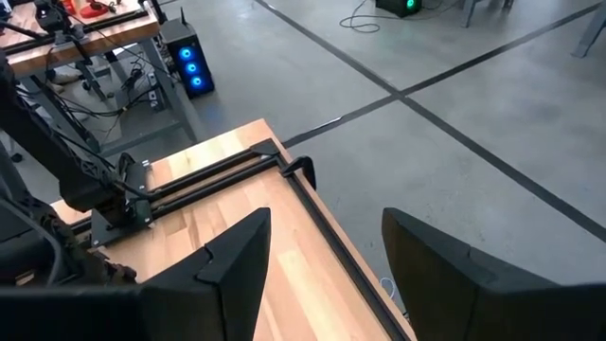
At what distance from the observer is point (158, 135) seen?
1991 mm

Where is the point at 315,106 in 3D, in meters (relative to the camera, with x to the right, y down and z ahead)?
(0.108, -0.466, 2.316)

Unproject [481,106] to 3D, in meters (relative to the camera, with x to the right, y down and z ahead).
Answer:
(1.236, -0.425, 2.094)

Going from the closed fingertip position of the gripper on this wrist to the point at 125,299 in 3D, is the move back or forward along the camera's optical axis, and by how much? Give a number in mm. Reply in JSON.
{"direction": "back", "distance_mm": 74}

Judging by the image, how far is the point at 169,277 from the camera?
61 mm

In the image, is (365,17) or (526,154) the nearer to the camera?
(526,154)

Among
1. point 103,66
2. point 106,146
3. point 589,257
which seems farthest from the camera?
point 103,66

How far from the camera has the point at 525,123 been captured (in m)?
1.936

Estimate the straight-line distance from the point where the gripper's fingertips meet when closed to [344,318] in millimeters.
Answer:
451

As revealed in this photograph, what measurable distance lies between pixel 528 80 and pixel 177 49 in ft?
8.541

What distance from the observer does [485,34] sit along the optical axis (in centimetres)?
275.1

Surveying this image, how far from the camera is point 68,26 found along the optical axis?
1485 millimetres

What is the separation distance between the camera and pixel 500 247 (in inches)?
55.37

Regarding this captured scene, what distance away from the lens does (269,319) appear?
0.510 meters

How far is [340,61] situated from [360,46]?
0.300 meters

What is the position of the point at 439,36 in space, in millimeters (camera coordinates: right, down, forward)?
(1280, -1220, 2822)

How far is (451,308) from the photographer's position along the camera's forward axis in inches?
2.62

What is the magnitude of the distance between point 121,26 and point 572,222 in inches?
95.08

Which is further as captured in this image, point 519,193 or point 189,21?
point 189,21

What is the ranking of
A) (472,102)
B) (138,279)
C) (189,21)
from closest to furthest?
1. (138,279)
2. (472,102)
3. (189,21)

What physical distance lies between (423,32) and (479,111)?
48.35 inches

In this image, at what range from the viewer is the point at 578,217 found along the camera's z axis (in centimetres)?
146.1

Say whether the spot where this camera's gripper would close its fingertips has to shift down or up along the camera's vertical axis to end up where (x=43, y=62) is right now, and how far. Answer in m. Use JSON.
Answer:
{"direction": "up", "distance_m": 0.515}

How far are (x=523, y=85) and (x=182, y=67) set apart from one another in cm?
254.7

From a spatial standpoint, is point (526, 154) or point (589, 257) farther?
point (526, 154)

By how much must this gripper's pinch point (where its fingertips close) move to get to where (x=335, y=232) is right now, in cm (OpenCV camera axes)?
(5.5, 10.4, 48.2)

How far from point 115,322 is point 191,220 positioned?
2.212 feet
